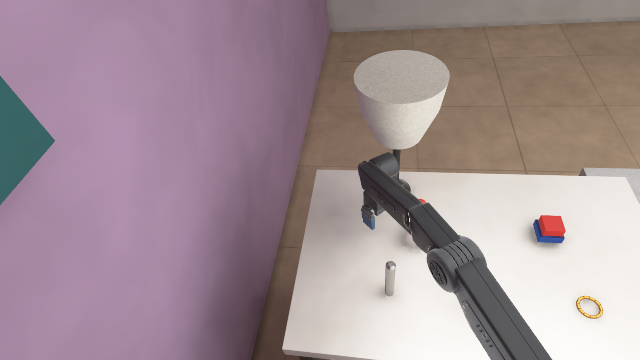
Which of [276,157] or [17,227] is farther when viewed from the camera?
[276,157]

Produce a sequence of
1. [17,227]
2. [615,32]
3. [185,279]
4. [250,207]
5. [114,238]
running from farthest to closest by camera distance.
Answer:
[615,32]
[250,207]
[185,279]
[114,238]
[17,227]

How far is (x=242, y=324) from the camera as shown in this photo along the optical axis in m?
1.56

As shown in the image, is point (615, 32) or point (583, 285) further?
point (615, 32)

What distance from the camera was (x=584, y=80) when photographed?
8.791ft

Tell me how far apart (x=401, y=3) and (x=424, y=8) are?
7.94 inches

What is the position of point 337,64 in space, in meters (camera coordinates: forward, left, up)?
(3.169, -0.145, 0.959)

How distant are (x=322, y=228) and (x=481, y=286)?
0.61 metres

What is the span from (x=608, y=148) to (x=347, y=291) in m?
2.10

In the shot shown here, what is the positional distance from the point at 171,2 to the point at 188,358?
3.289 ft

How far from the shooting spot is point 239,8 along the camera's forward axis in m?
1.44

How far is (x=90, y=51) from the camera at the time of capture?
73.1 centimetres

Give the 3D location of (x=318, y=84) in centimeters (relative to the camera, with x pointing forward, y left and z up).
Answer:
(300.9, 1.2, 75.3)

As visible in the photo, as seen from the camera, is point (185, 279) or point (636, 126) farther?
point (636, 126)

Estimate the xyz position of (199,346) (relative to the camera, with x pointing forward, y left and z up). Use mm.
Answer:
(1200, 379, -524)

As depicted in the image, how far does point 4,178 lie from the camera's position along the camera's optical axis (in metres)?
0.48

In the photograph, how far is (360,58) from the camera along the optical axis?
3191mm

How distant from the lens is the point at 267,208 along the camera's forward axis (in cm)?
184.6

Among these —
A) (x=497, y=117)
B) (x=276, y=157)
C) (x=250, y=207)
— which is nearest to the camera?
(x=250, y=207)

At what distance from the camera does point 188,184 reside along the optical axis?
1.10m

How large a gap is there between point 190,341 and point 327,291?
18.36 inches

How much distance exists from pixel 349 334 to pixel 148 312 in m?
0.49

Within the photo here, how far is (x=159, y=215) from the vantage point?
968 millimetres
